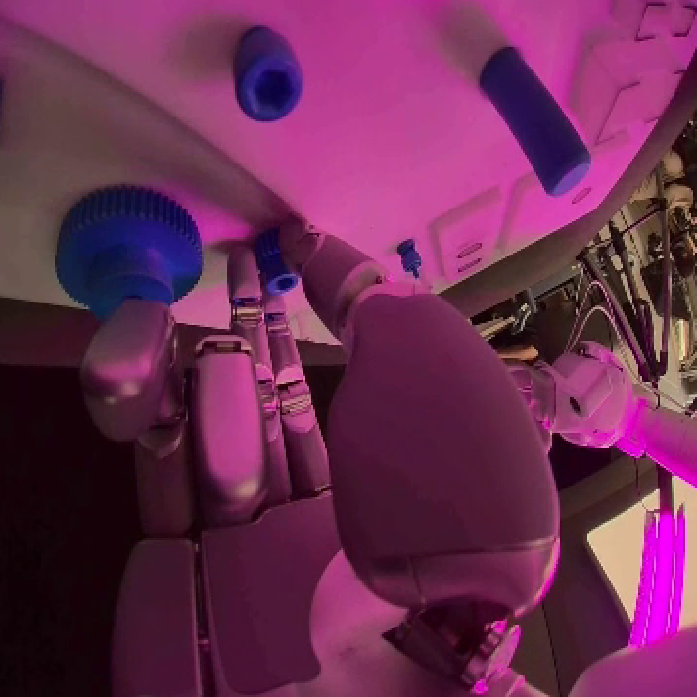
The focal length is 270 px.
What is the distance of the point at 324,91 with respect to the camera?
0.06 meters

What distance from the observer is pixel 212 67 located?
0.146 feet

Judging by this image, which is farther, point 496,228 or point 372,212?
point 496,228

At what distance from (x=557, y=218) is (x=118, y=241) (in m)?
0.33

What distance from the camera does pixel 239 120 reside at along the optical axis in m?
0.06

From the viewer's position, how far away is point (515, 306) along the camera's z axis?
1.37 meters

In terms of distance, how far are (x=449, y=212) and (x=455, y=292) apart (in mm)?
205

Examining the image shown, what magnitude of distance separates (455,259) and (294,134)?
17.5 centimetres

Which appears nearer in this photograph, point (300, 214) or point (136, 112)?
point (136, 112)

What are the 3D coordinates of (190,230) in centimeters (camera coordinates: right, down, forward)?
(-6.0, -3.6, 8.6)

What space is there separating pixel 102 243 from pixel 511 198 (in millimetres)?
227

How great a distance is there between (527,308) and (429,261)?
4.498 ft

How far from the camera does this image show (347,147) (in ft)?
0.29

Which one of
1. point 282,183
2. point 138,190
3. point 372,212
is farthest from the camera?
point 372,212

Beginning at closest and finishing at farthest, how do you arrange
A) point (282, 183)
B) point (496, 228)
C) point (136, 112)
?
point (136, 112) < point (282, 183) < point (496, 228)

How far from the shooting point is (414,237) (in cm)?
17.1

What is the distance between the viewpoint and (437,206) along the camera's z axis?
5.71 inches

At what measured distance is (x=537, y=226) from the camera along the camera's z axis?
213 mm

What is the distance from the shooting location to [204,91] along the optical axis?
0.05 meters

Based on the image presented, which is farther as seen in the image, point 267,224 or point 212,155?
point 267,224

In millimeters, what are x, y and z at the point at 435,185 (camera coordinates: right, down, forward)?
(47, -69, 126)

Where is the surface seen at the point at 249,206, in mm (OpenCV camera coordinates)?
(-40, -47, 98)

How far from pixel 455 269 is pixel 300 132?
198 mm
